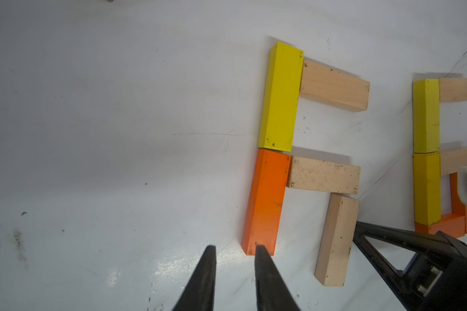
Looking at the gripper, is the yellow plank at (427, 189) off to its left or its right? Right.
Does the yellow block at (286, 57) sit on the left-hand side of the gripper in this picture? No.
Is the orange block at (272, 167) leftward or rightward of the gripper? Right.
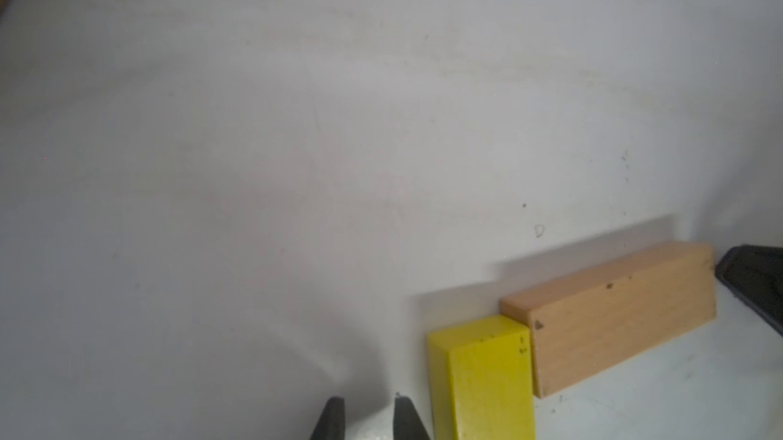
Looking at the gripper, is the yellow block at (480, 354) off to its left or its right? Right.
